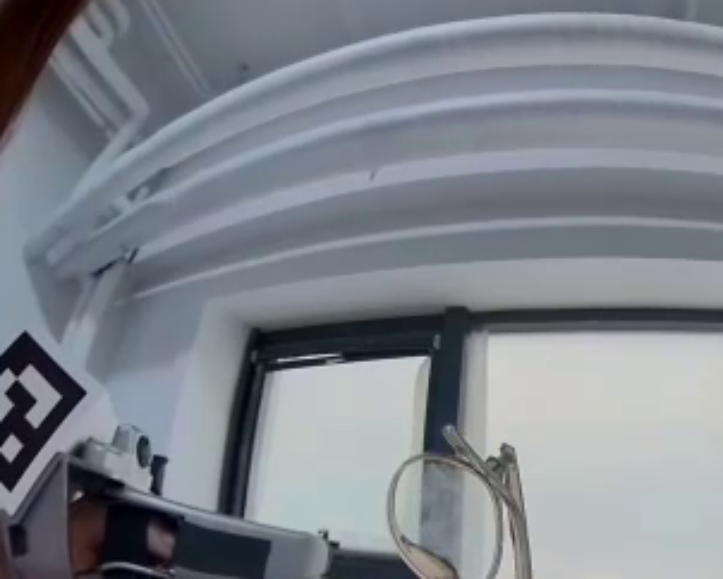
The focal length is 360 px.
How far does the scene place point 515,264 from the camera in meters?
1.01

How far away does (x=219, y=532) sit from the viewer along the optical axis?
0.468ft

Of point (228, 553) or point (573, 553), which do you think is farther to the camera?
point (573, 553)

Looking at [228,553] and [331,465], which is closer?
[228,553]

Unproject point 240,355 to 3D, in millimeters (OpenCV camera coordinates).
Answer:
(-527, 259, 1651)

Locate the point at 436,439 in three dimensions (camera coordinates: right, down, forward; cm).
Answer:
(21.2, 45.6, 105.0)

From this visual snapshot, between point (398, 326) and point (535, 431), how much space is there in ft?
2.10

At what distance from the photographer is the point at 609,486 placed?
0.78 m

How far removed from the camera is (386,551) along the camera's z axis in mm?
984

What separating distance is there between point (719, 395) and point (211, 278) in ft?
6.55

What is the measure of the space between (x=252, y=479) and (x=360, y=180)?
116.7cm

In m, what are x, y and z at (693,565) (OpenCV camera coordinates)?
(0.898, 0.761, 0.515)

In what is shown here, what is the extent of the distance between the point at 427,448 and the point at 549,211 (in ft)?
2.76

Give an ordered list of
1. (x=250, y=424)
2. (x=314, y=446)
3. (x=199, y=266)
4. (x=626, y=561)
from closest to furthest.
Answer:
(x=626, y=561), (x=314, y=446), (x=250, y=424), (x=199, y=266)

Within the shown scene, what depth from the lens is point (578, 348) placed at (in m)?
1.08

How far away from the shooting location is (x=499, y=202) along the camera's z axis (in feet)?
3.71

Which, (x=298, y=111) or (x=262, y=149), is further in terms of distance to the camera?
(x=262, y=149)

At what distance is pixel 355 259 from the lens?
4.192 feet

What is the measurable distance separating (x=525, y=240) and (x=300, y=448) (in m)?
1.10

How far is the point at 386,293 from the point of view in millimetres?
1296

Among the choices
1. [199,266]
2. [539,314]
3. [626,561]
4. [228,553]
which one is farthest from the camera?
[199,266]

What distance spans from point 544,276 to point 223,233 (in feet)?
4.08

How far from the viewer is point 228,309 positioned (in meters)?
1.59
